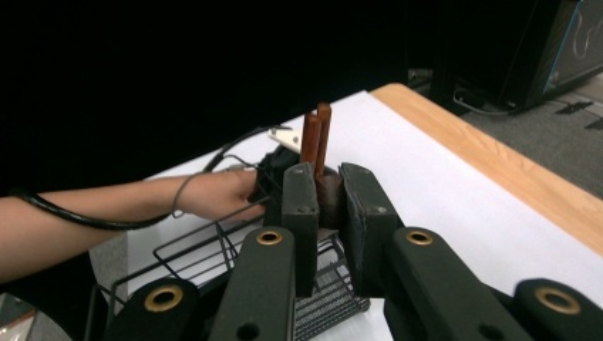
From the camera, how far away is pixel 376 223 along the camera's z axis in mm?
77

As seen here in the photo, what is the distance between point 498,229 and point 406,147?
18.4cm

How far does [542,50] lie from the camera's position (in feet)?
4.013

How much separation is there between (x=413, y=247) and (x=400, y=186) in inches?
15.45

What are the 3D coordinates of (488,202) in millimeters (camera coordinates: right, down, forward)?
(240, 41, 393)

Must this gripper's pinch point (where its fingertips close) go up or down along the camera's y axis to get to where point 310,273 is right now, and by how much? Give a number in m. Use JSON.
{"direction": "down", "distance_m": 0.021}

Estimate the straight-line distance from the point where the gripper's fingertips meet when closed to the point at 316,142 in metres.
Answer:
0.138

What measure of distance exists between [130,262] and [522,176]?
0.570 metres

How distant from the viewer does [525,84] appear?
1.353m

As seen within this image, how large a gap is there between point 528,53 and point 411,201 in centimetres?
127.3

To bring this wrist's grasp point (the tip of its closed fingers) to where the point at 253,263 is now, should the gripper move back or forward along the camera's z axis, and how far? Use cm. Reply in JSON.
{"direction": "back", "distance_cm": 5.0}

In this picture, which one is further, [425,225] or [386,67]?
[386,67]

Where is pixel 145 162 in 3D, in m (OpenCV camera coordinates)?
(-0.512, -0.025, 1.019)

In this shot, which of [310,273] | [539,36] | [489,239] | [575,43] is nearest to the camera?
[310,273]

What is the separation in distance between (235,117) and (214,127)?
85mm

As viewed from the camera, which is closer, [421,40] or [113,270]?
[113,270]

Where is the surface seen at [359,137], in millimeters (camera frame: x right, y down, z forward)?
(102, -58, 540)

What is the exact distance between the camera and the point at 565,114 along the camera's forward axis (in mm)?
1433

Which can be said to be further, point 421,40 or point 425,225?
point 421,40

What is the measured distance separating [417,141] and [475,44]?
1.252m

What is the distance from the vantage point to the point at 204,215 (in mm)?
372

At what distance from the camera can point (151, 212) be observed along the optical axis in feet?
1.201

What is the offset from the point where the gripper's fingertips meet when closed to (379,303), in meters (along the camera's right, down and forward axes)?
(0.075, 0.137, 0.219)

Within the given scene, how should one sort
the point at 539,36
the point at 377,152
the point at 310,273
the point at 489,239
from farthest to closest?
the point at 539,36
the point at 377,152
the point at 489,239
the point at 310,273

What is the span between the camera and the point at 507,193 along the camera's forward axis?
1.303 feet

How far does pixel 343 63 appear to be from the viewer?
1281 mm

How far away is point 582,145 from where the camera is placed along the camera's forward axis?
50.27 inches
